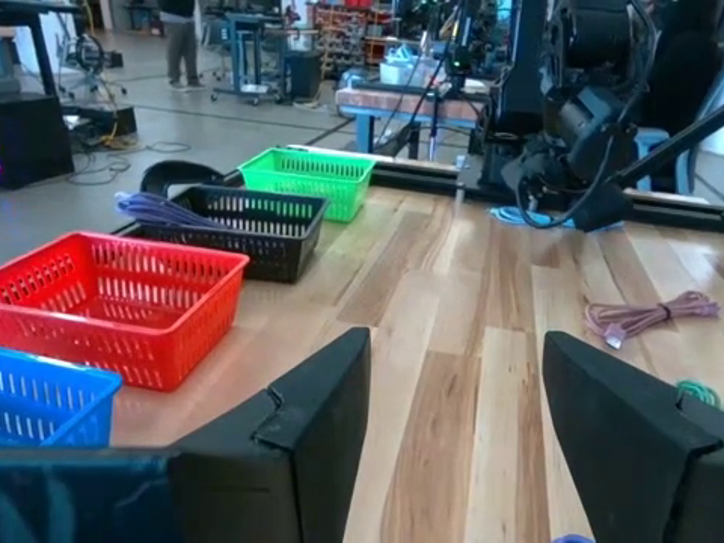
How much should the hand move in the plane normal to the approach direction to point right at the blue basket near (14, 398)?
Left by 229 mm, down by 97 mm

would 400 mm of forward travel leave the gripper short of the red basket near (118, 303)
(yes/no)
No

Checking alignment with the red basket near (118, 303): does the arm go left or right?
Left

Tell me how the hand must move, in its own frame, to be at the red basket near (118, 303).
Left by 257 mm, down by 102 mm, forward by 269 mm

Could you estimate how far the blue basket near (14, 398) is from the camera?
262 mm

